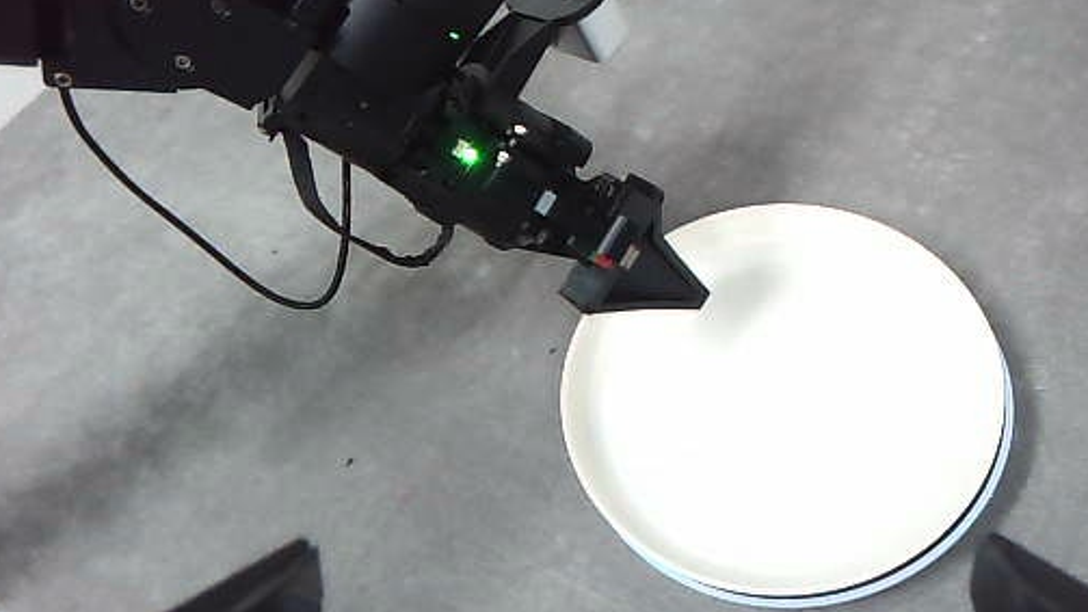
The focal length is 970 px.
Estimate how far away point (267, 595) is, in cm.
10.7
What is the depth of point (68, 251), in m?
0.668
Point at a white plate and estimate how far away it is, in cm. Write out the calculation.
Pixel: (794, 440)
Opposite edges: (641, 554), (940, 263)
Size in the image = √((940 - 641)² + (554 - 263)²) = 417 px
Physical size ≈ 20.2 cm
Depth = focal length × physical size / size in the image = 970 × 20.2 / 417 = 47.0 cm
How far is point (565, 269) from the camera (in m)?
0.560
